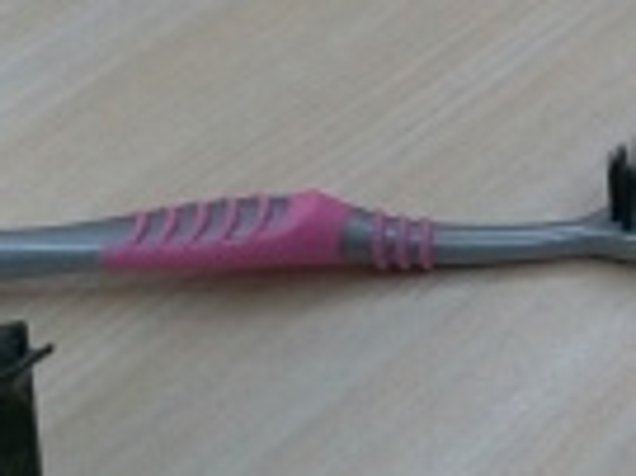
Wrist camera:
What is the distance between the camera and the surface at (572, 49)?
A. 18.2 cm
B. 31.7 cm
A
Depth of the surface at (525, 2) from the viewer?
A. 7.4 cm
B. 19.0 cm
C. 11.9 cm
B
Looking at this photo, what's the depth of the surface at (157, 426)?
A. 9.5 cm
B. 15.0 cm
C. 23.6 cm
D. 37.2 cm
B
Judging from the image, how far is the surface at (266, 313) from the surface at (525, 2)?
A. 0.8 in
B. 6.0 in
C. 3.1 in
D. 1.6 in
C
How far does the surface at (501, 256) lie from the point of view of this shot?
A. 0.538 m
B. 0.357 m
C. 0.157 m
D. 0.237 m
C
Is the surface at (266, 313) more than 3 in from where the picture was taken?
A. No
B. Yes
B
